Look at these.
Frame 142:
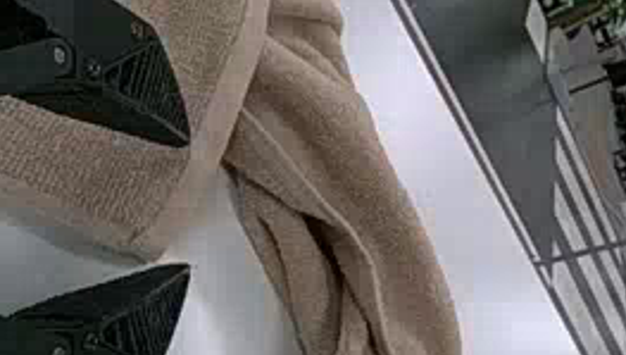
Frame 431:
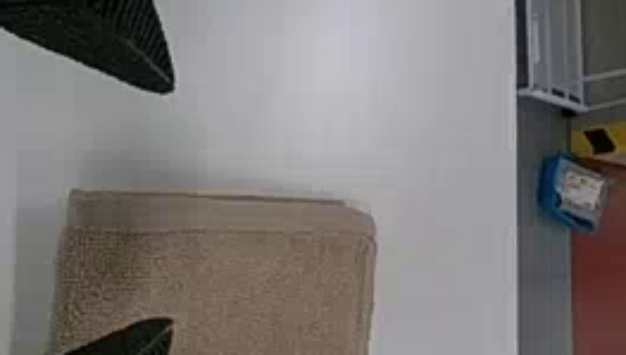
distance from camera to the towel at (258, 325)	0.27m
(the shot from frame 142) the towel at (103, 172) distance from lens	0.21m
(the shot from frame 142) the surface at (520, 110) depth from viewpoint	4.44m
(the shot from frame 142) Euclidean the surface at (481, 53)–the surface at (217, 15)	4.11m
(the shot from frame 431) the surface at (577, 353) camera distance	1.91m
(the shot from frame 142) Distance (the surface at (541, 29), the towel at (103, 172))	7.88m
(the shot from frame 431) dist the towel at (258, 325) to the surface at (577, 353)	2.06m
